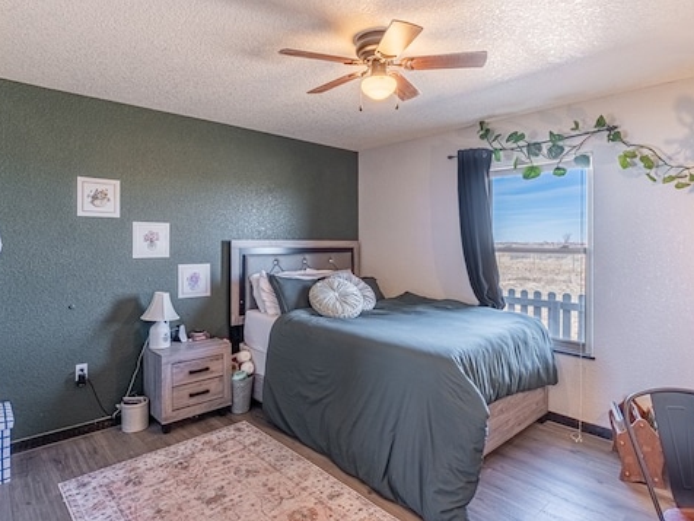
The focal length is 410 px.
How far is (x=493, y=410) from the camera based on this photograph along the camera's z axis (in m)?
2.58

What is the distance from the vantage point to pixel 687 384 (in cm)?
274

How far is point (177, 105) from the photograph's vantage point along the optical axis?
313 centimetres

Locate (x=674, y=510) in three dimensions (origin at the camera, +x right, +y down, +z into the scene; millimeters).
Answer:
(1185, 904, 1582)

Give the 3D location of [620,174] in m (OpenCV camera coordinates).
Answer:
(1.91, -0.61, 2.97)

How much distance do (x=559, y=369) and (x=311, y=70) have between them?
284 cm

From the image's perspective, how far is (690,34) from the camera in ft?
6.88

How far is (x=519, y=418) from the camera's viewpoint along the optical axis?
114 inches

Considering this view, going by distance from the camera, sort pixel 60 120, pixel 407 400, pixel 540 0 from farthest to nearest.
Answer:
pixel 60 120, pixel 407 400, pixel 540 0

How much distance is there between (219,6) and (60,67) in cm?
131

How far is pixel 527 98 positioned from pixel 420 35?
1311mm

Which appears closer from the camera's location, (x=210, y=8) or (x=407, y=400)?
(x=210, y=8)

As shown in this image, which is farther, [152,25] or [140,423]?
[140,423]

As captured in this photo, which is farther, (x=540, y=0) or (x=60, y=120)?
(x=60, y=120)

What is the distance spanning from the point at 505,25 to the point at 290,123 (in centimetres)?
207

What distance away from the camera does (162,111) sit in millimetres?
3248

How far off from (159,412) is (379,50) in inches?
109

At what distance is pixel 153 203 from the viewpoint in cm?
322

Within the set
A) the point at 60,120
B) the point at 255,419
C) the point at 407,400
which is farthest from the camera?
the point at 255,419

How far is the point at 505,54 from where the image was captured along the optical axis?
7.60ft

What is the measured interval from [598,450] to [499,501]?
3.42ft

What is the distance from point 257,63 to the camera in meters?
2.39

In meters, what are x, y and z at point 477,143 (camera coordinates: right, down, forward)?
(1.15, -1.04, 3.71)
